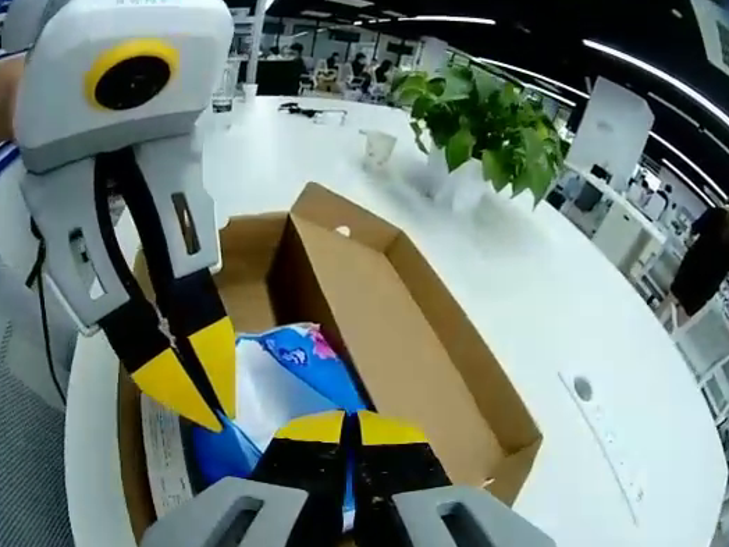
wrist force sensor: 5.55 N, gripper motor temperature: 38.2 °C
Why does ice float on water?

Ice floats because it is less dense than liquid water.

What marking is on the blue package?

It has a pink flower-like design near its top edge.

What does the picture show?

Two grippers with black and yellow fingers hold a blue and white package over an open cardboard box on a white table in an office.

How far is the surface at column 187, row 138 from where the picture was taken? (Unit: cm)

9.5

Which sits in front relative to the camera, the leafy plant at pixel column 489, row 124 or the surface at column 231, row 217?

surface at column 231, row 217

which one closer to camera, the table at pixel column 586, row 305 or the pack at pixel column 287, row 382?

pack

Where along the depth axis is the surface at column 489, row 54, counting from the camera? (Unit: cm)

431.1

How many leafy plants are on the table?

Just one.

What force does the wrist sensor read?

The wrist force sensor reads 5.55 N.

